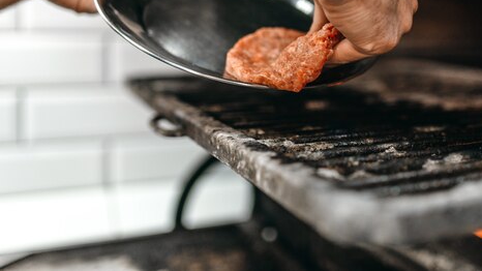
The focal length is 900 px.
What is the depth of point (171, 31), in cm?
83.9
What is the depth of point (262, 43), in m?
0.828
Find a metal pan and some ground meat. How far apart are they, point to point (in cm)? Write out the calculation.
Metal pan: pixel (208, 27), depth ~ 86.4 cm
Ground meat: pixel (281, 57), depth ~ 76.9 cm
Gap in the image plane ~ 8.0 cm
Depth gap = 86.4 - 76.9 = 9.5 cm
Distance = sqrt(gap in the image plane**2 + depth gap**2) = sqrt(8.0**2 + 9.5**2) = 12.4 cm
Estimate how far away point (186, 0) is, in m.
0.883
